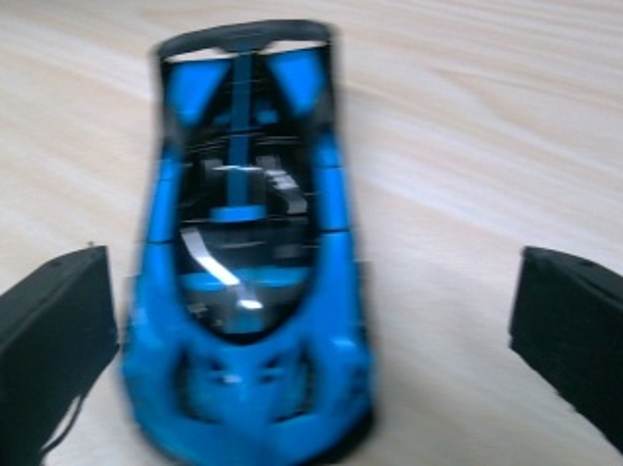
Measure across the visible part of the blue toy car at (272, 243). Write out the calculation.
True span ≈ 5.9 cm
Endpoints: (145, 243), (352, 243)
Span in pixels = 352 − 145 = 207 px
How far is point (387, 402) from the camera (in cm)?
12.0
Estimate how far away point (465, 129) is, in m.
0.17
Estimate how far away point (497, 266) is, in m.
0.14
